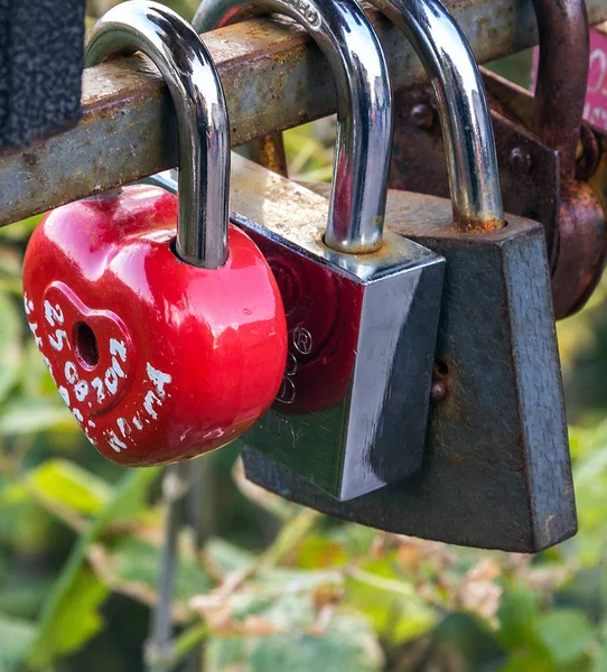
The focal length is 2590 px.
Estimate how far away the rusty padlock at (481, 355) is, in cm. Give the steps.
Edges: (409, 192), (409, 536)
Actual size ≈ 6.5 cm
Size in pixels = 536 - 192 = 344 px
Depth = focal length · actual size / size in pixels = 2590 · 6.5 / 344 = 48.9 cm
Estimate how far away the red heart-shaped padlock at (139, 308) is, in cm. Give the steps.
Edges: (153, 185), (153, 465)
Actual size ≈ 4.9 cm
Size in pixels = 465 - 185 = 280 px
Depth = focal length · actual size / size in pixels = 2590 · 4.9 / 280 = 45.3 cm
